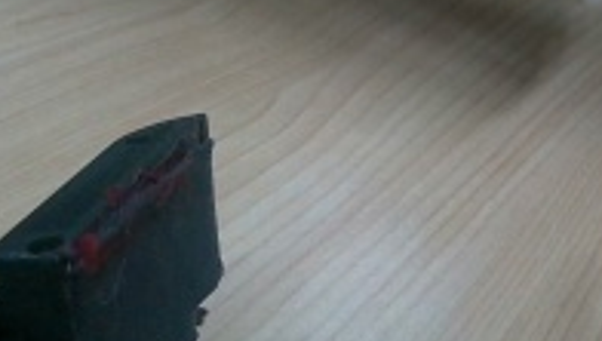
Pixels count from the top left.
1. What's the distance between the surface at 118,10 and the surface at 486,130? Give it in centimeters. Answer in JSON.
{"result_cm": 14.3}
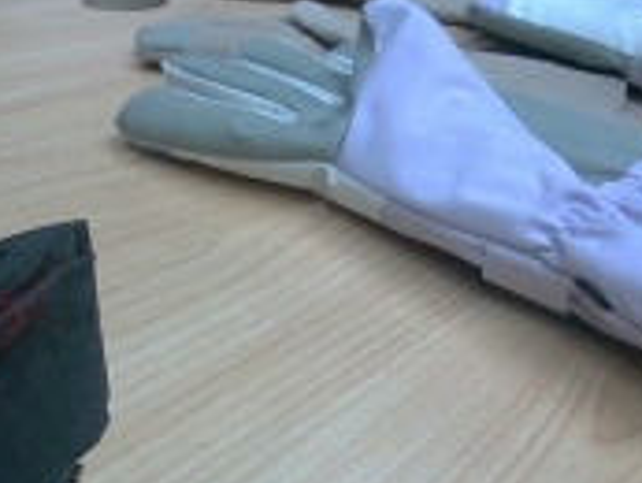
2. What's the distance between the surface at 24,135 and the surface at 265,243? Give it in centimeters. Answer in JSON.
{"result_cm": 12.3}
